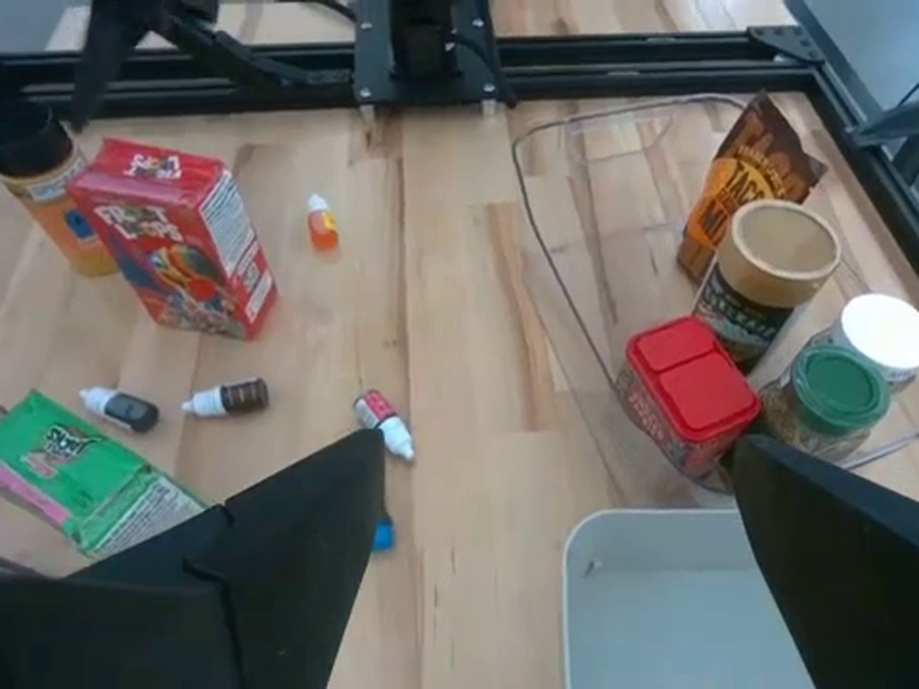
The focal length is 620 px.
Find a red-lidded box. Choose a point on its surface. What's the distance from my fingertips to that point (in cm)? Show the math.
Where the fingertips would meet: at (574, 453), depth ≈ 10.9 cm
Red-lidded box: at (692, 400), depth ≈ 30.5 cm
Ahead = object depth - fingertip depth = 30.5 - 10.9 = 19.6 cm
Right of the fingertips ≈ 7.7 cm
Down from the fingertips ≈ 0.8 cm
Total distance = √(ahead² + right² + down²) = √(19.6² + 7.7² + 0.8²) = 21.1 cm
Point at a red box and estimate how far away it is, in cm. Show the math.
Pixel: (156, 194)
Edges: (119, 140), (253, 336)
Size in pixels = √((253 - 119)² + (336 - 140)²) = 237 px
True size ≈ 13.5 cm
Depth = focal length × true size / size in pixels = 620 × 13.5 / 237 = 35.3 cm
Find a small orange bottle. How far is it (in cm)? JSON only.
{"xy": [320, 222], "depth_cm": 45.5}
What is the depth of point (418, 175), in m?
0.512
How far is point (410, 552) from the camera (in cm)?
34.3
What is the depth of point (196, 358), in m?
0.406
